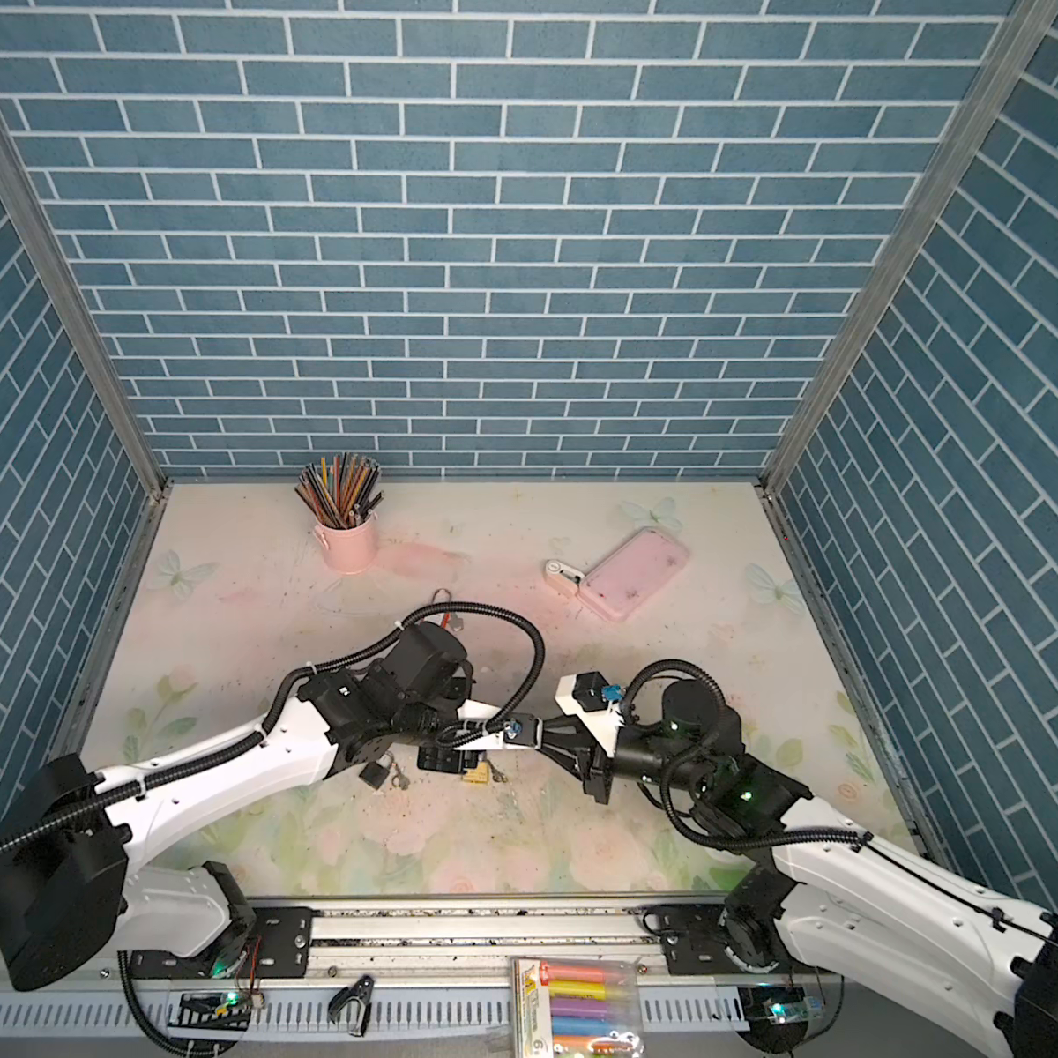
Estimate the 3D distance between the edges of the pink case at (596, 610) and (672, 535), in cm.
20.9
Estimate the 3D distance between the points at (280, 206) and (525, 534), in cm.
63.9
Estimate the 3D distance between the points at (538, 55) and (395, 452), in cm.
65.1
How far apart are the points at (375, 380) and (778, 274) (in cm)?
63.8
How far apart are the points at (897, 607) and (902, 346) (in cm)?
38.0
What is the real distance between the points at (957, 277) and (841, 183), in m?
0.193
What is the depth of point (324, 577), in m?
1.096
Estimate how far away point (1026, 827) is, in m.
0.734
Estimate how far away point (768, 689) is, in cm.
98.4
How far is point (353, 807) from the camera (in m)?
0.855
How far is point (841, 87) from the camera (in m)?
0.783
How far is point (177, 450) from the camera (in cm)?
122.0
